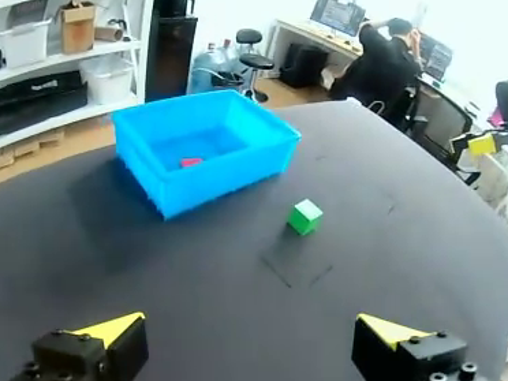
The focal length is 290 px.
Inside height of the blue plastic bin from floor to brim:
7 cm
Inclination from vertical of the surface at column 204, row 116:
4 degrees
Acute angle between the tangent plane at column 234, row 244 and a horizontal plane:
0 degrees
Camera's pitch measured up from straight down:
51 degrees
